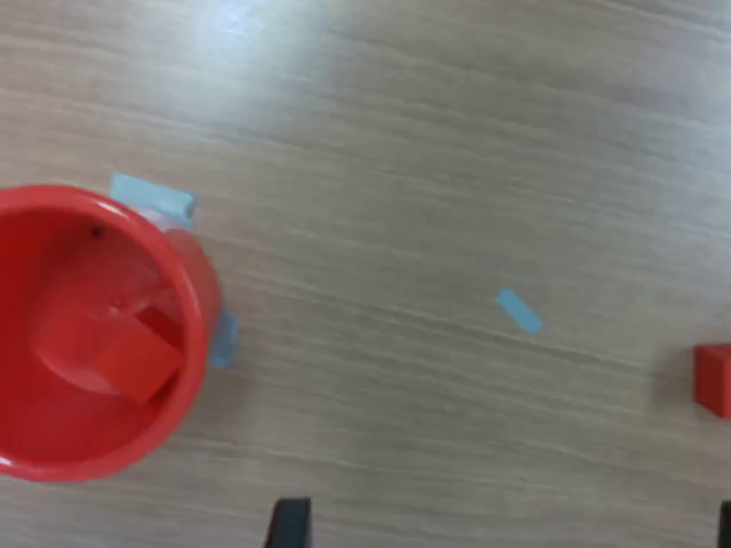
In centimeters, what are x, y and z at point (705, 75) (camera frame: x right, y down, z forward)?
(13.9, -8.2, 28.7)

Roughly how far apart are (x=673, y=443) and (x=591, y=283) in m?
0.081

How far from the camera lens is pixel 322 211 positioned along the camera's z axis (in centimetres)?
29.0

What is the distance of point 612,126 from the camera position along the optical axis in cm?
28.9

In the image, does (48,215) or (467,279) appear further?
(467,279)

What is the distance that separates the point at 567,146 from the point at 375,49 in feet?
0.289

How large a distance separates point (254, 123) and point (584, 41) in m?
0.137

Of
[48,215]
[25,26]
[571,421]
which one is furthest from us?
[571,421]

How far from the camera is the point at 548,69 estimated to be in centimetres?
28.5

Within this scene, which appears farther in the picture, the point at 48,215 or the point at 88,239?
the point at 88,239

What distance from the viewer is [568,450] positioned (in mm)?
309

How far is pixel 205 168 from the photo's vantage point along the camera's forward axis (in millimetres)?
286

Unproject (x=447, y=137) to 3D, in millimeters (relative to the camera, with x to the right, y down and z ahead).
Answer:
(34, -57, 287)

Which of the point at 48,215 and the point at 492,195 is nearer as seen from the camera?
the point at 48,215

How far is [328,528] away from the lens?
0.310 metres

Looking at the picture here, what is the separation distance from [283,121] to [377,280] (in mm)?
76

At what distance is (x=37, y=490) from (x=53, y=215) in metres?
0.128

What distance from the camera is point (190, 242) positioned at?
0.278 meters

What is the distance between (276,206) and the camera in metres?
0.289

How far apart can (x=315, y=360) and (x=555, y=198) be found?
0.400 ft

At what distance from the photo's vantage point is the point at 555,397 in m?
0.305

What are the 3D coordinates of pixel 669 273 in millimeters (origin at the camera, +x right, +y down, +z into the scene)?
(129, -1, 298)

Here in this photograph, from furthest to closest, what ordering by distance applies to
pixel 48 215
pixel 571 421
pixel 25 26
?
pixel 571 421
pixel 25 26
pixel 48 215
